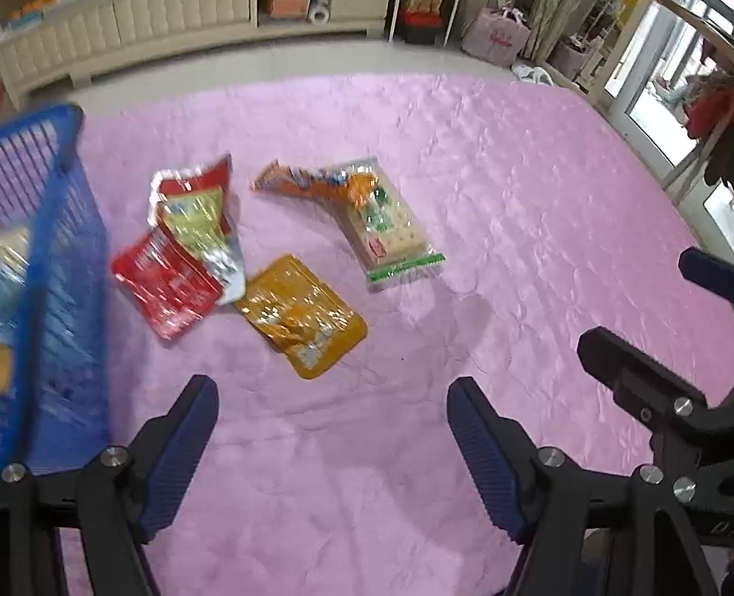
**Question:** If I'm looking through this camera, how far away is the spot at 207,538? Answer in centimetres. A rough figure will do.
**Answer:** 18 cm

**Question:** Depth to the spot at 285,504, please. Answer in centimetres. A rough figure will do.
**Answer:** 20 cm

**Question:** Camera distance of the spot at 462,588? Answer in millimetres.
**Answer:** 187 mm

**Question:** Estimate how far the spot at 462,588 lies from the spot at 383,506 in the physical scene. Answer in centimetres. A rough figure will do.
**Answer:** 8 cm

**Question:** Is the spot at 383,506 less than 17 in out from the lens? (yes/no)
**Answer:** yes

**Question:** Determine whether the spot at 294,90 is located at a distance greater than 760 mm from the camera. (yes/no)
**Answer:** no

